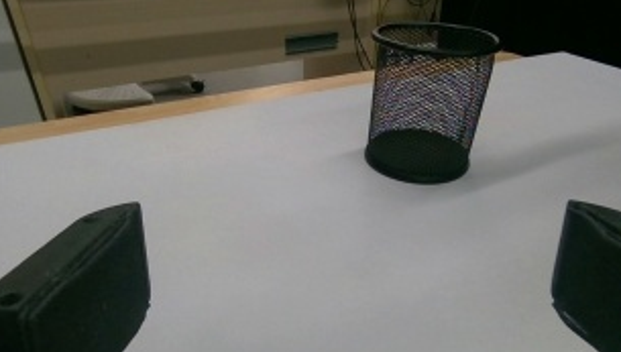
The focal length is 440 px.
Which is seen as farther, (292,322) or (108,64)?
(108,64)

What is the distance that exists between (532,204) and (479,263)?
0.084 meters

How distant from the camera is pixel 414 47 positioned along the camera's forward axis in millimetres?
287

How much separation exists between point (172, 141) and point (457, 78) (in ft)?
0.782

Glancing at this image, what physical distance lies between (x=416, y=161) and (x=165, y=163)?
0.195m

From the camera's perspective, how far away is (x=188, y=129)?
0.409 m

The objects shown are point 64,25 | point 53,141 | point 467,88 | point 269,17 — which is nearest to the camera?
point 467,88

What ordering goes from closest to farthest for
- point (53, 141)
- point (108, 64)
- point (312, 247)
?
point (312, 247)
point (53, 141)
point (108, 64)

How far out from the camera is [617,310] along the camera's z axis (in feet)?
0.254

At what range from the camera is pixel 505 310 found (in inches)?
8.84

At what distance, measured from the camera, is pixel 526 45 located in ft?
4.324

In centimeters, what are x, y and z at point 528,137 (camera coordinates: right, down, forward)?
(19.7, -3.5, 40.4)

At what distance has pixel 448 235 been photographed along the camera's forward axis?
0.913 ft

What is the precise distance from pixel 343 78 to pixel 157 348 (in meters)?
0.472

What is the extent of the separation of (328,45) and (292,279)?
1.512 m

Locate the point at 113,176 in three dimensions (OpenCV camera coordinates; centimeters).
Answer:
(-15.1, 0.0, 33.4)

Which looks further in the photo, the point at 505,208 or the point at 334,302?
the point at 505,208

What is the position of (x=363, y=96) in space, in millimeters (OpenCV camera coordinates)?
(57, -86, 488)

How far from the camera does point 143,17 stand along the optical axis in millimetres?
1330

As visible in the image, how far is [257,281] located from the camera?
24.0 centimetres

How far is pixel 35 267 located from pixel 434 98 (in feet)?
0.907

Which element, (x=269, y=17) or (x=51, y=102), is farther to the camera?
(x=269, y=17)

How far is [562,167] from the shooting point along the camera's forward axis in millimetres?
355
